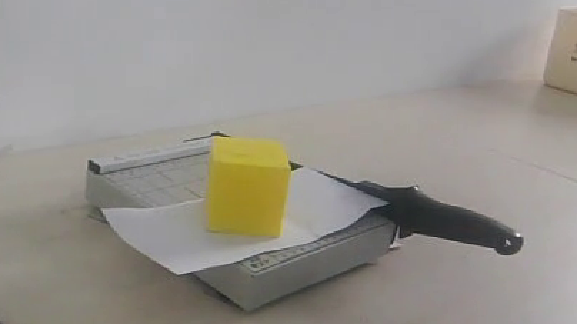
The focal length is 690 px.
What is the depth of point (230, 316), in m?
0.513
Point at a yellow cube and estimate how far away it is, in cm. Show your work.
Location: (247, 169)
Opposite edges: (243, 232), (252, 140)
Apparent size = √((252 − 243)² + (232 − 140)²) = 92 px
Real size ≈ 7.7 cm
Distance = focal length × real size / apparent size = 690 × 7.7 / 92 = 57.8 cm
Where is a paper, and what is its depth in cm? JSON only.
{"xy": [172, 236], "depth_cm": 53.8}
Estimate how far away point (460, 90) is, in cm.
118.9
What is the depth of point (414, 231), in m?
0.606
